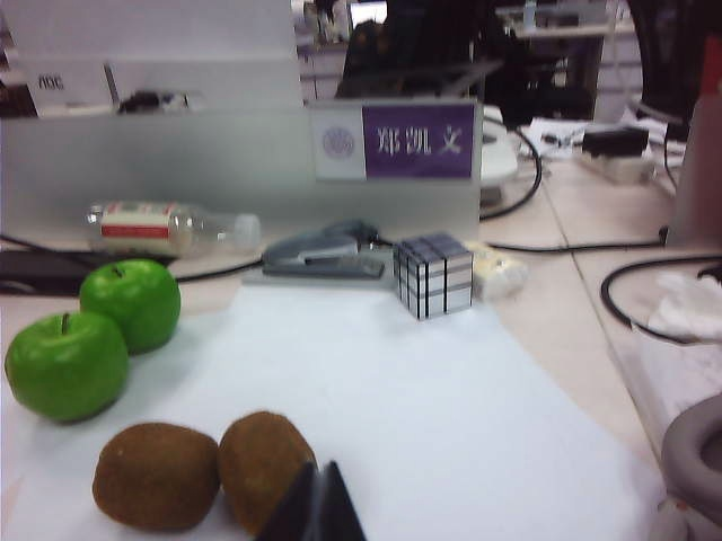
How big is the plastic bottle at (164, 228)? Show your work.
Physical size ~ 20.7 cm
Endpoints: (89, 224), (260, 234)
Size in pixels = sqrt((260 - 89)**2 + (234 - 224)**2) = 171 px
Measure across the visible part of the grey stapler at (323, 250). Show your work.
Physical size ~ 5.3 cm
Endpoints: (322, 277), (324, 229)
Size in pixels = sqrt((324 - 322)**2 + (277 - 229)**2) = 48 px
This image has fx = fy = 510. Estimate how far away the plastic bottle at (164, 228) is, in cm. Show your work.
Distance from the camera = focal length * physical size / size in pixels = 510 * 20.7 / 171 = 61.7 cm
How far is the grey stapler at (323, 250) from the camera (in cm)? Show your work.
Distance from the camera = focal length * physical size / size in pixels = 510 * 5.3 / 48 = 56.3 cm
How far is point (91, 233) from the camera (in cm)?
63.0
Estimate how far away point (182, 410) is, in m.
0.39
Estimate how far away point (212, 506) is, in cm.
31.2
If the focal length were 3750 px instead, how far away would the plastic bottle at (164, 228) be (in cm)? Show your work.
Distance from the camera = focal length * physical size / size in pixels = 3750 * 20.7 / 171 = 453.9 cm
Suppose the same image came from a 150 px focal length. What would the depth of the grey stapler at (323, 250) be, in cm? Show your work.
Distance from the camera = focal length * physical size / size in pixels = 150 * 5.3 / 48 = 16.6 cm
